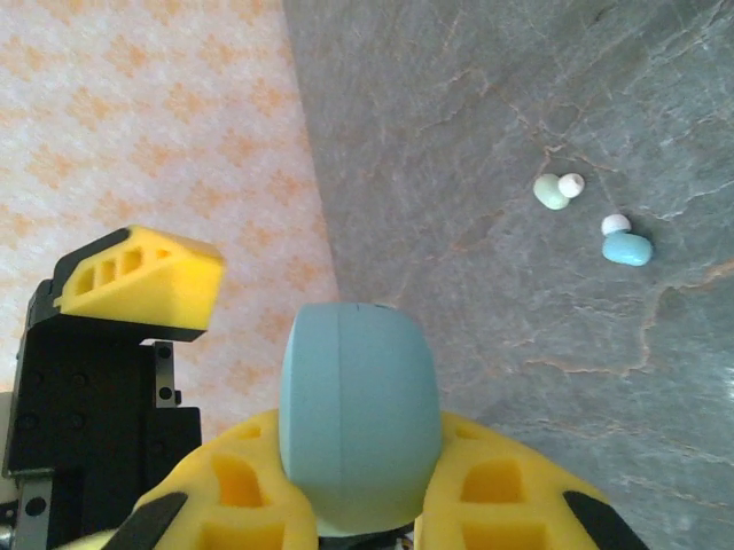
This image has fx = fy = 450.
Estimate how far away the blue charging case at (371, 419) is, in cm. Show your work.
True span ≈ 2.7 cm
Opposite edges: (279, 419), (440, 419)
Apparent span = 440 - 279 = 161 px
Depth = focal length × true span / apparent span = 450 × 2.7 / 161 = 7.5 cm
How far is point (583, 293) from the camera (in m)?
0.249
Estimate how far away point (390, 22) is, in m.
0.372
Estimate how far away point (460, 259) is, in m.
0.354
